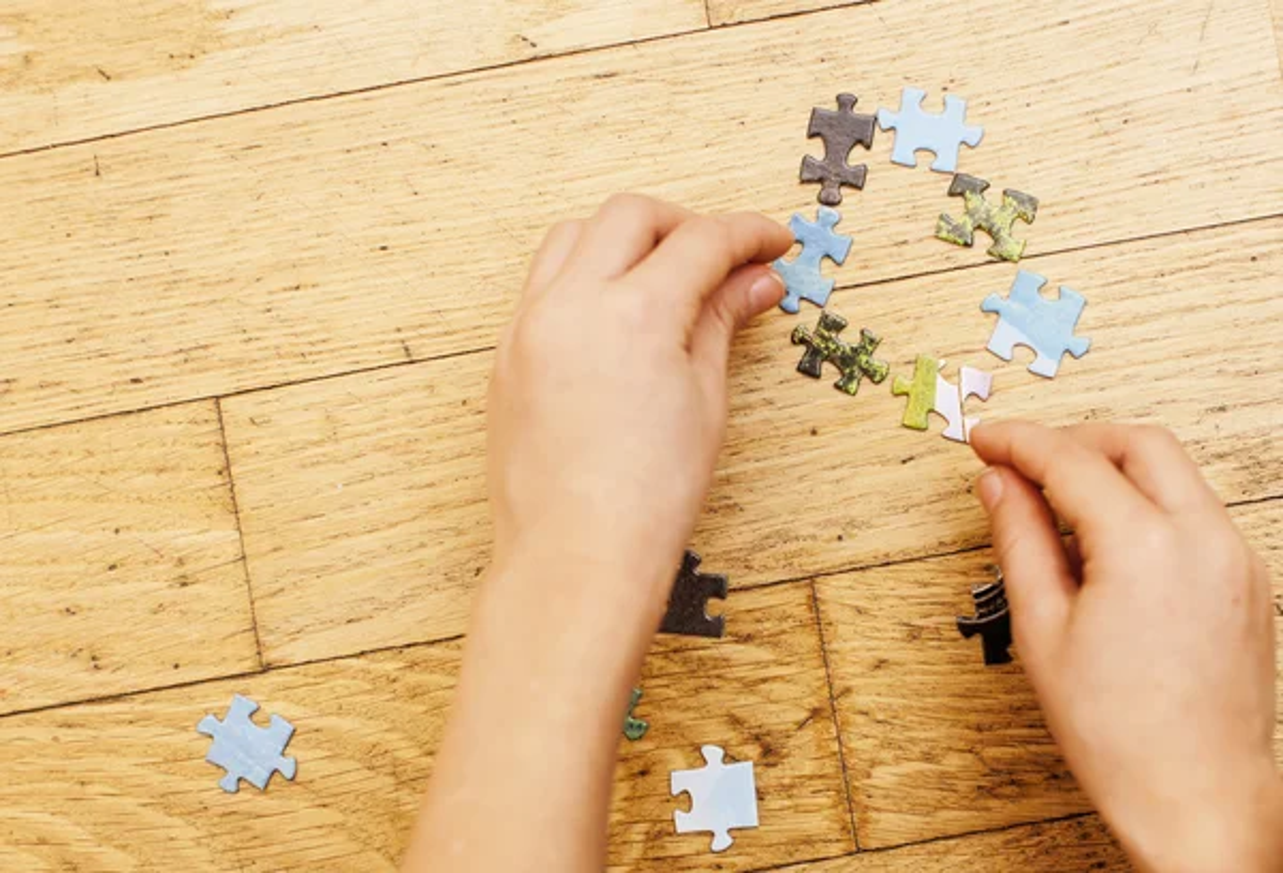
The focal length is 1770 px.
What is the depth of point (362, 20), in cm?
41.5
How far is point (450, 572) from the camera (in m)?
0.402
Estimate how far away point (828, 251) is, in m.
0.402
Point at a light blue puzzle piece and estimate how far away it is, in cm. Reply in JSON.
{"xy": [811, 259], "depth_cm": 40.2}
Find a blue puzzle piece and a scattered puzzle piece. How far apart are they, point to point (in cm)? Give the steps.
Blue puzzle piece: pixel (1038, 324), depth ≈ 39.8 cm
Scattered puzzle piece: pixel (837, 148), depth ≈ 40.5 cm
Difference in the image plane ≈ 6.0 cm
Depth difference = 40.5 − 39.8 = 0.7 cm
Total distance = √(difference in the image plane² + depth difference²) = √(6.0² + 0.7²) = 6.0 cm
